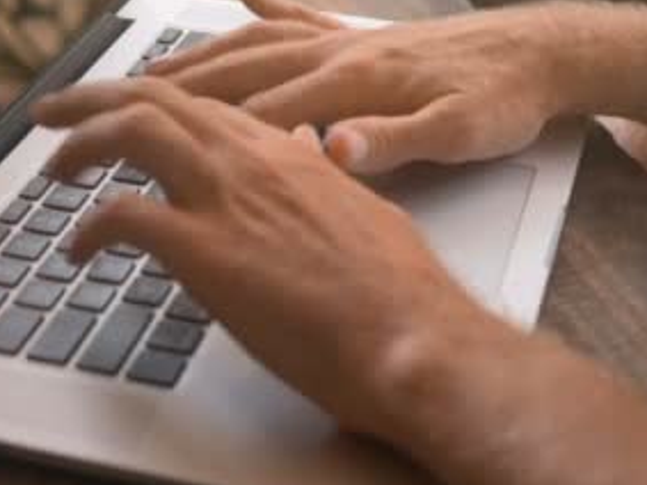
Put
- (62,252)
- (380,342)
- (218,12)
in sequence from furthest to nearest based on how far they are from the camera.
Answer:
(218,12)
(62,252)
(380,342)

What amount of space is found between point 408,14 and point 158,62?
25cm

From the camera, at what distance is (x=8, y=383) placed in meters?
0.49

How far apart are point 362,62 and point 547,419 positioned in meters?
0.27

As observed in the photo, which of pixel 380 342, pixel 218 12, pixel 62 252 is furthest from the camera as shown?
pixel 218 12

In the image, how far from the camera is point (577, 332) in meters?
0.56

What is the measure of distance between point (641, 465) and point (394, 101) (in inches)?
10.8

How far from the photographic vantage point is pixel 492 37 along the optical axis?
66 centimetres

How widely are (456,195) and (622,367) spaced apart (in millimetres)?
135

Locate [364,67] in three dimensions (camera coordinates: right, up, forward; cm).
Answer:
(2, 10, 63)

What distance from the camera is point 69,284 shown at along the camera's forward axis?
1.77 ft

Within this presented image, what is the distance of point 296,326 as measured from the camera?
18.4 inches

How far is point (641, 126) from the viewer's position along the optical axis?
724 mm

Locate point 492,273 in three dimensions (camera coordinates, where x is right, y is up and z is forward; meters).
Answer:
(0.09, -0.02, 0.56)

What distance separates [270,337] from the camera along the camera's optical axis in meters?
0.47

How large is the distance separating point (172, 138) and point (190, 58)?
6.1 inches

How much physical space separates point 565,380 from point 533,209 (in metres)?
0.18

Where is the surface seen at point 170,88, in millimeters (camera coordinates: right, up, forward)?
(-76, 77, 545)

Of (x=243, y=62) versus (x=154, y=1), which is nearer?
(x=243, y=62)

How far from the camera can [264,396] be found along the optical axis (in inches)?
19.1

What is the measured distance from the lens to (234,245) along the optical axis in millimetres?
488

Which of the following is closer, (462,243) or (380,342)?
(380,342)
